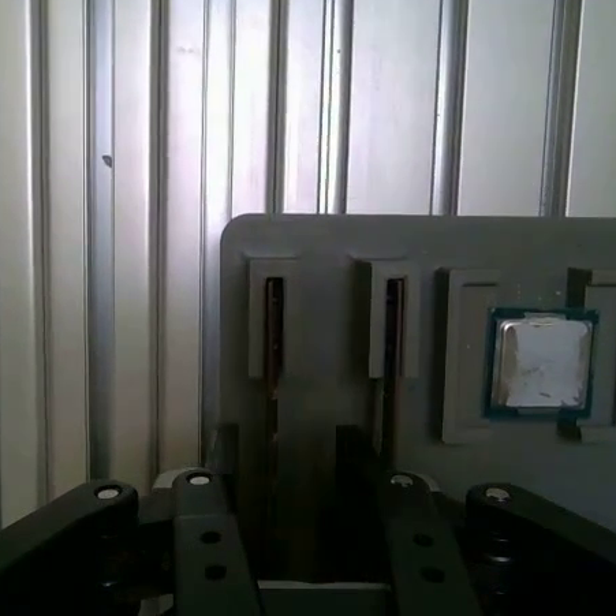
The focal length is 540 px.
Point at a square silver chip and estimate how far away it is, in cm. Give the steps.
Pixel: (541, 348)
Opposite edges: (538, 409), (546, 313)
Size in pixels = √((546 − 538)² + (409 − 313)²) = 96 px
Physical size ≈ 3.2 cm
Depth = focal length × physical size ÷ size in pixels = 540 × 3.2 ÷ 96 = 18.0 cm
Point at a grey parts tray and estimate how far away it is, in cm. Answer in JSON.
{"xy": [611, 465], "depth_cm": 19.0}
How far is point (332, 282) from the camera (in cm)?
18.0
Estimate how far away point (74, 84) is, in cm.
18.2
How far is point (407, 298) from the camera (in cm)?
16.0
